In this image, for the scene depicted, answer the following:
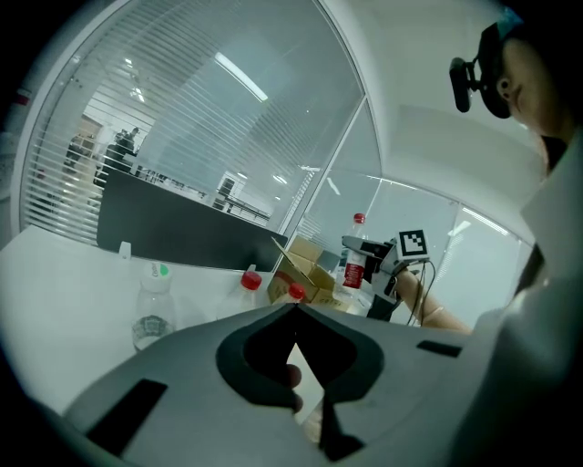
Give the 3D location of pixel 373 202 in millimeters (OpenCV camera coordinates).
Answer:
(1166, -444, 1807)

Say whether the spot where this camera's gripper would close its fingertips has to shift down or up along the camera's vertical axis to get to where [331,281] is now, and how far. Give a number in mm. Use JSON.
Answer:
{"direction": "down", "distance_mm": 156}

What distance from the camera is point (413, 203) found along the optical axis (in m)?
1.48

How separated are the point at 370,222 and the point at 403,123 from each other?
1292mm

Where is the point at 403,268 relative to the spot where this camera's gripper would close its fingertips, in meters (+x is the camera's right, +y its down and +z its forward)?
(0.215, 0.018, 0.122)

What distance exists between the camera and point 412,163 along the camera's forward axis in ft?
4.29

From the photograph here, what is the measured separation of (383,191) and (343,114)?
1403 mm

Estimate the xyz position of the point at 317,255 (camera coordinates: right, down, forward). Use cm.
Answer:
(12.0, 11.3, 68.0)

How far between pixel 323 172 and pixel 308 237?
0.48 m

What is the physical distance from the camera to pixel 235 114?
0.41m

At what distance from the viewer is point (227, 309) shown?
19.6 cm

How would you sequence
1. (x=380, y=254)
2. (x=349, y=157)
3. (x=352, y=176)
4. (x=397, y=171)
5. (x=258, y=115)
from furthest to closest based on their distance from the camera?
(x=397, y=171), (x=352, y=176), (x=349, y=157), (x=258, y=115), (x=380, y=254)

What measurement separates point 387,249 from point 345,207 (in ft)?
3.71

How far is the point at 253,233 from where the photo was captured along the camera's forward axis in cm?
61.5

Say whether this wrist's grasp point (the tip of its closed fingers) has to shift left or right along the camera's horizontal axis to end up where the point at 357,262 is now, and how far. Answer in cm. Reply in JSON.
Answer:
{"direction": "right", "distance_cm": 14.2}

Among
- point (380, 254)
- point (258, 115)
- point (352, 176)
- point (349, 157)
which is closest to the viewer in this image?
point (380, 254)

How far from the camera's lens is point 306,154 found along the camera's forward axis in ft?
2.35

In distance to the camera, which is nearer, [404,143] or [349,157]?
[349,157]

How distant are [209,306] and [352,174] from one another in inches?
54.25

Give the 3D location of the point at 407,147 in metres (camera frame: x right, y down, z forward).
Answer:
(1.350, -1.022, 1.186)

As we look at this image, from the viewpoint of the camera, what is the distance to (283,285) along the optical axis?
494 millimetres

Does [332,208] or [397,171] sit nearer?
[332,208]

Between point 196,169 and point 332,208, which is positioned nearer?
point 196,169

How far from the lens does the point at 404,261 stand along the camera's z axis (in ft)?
0.73

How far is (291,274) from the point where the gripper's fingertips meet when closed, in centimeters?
37.4

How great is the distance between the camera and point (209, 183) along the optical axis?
0.47 meters

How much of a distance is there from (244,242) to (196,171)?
348mm
